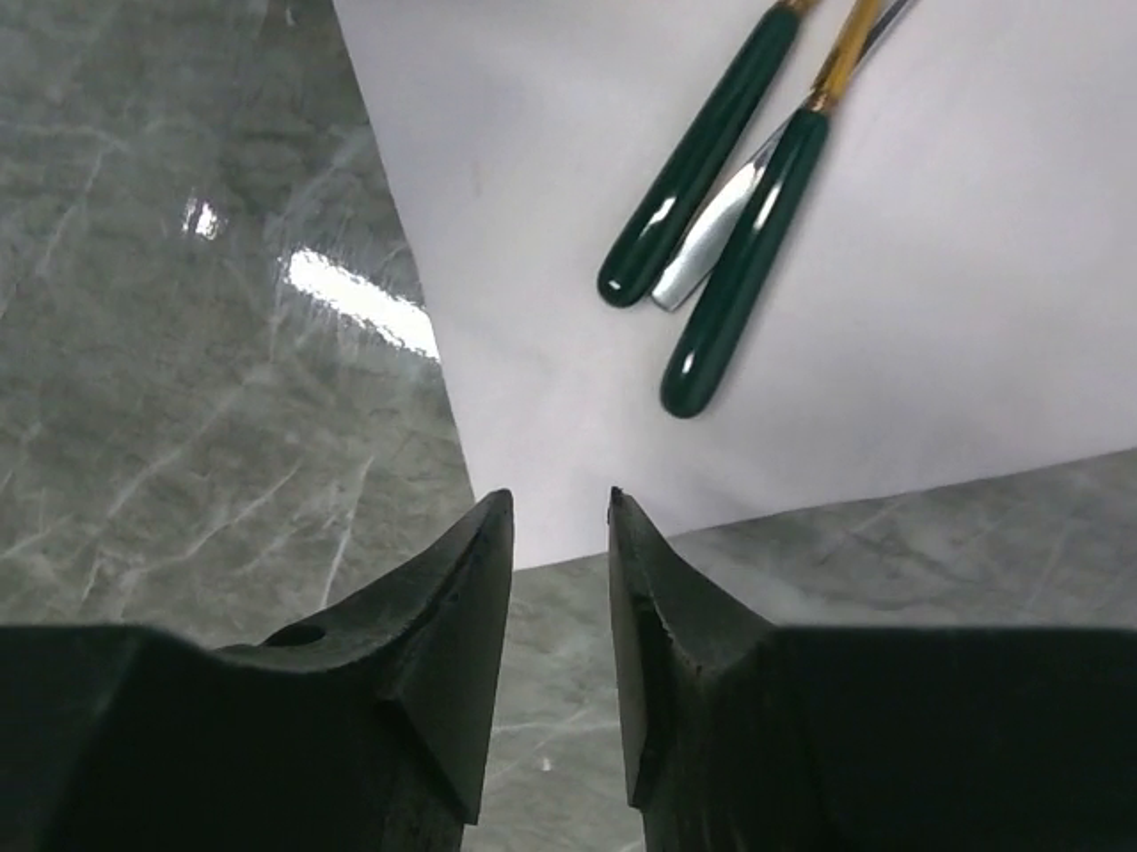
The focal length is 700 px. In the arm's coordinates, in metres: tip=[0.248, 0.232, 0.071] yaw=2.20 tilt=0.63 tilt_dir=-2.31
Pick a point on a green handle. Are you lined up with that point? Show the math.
Green handle: at (700, 359)
Going straight down, the gripper lands at: (595, 433)
Gap right in the image ≈ 0.030 m
Gap up in the image ≈ 0.025 m
Image right, in the arm's axes = (cos(yaw), sin(yaw)) = (cos(2.20), sin(2.20)) = (-0.589, 0.808)
Image up, in the arm's axes = (-sin(yaw), cos(yaw)) = (-0.808, -0.589)
Move = gap right · image right + gap up · image up = 0.030 · (-0.589, 0.808) + 0.025 · (-0.808, -0.589) = (-0.038, 0.010) m
Target = tip + move = (0.248, 0.232) + (-0.038, 0.010) = (0.210, 0.242) m
Distance to move = √((-0.038)² + 0.010²) = 0.039 m
Lined up (within 0.02 m)? 0.039 ≥ 0.02, so no
